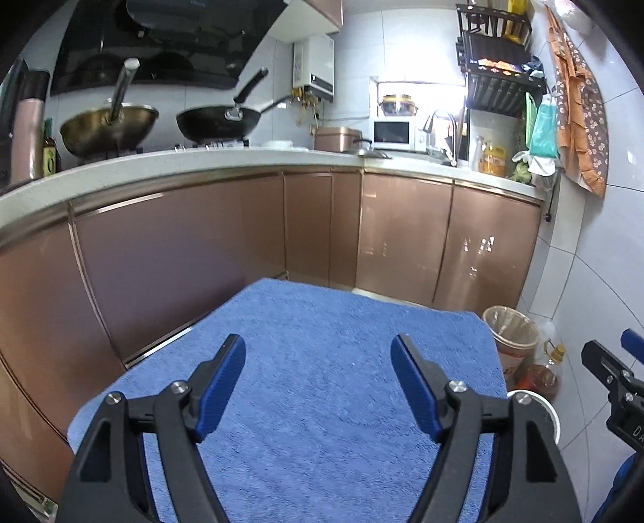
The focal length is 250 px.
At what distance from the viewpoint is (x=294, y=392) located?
33.0cm

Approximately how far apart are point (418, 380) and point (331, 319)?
424 millimetres

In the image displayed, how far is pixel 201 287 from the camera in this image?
53.7 cm

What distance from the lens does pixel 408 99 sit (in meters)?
1.348

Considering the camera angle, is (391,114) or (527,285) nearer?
(527,285)

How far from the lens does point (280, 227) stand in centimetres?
74.1

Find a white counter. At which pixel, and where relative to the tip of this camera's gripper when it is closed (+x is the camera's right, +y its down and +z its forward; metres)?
[241, 160], offset (-0.183, -0.297, 0.396)

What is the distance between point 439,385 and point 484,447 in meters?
0.295

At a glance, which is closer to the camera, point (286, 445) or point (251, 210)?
point (286, 445)

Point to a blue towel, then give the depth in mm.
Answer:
[322, 381], 350 mm

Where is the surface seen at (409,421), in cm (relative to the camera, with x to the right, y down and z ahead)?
(12.3, 20.3, 27.6)

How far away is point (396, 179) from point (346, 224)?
1.084ft

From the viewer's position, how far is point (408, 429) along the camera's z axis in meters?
0.264

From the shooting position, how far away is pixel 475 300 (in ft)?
3.489

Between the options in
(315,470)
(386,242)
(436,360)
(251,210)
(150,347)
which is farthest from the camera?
(386,242)

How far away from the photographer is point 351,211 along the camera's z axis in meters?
1.148

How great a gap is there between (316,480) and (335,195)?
0.951m

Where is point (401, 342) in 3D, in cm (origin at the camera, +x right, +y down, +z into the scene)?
(3.6, 3.1, 10.1)

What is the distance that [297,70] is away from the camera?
1209 mm
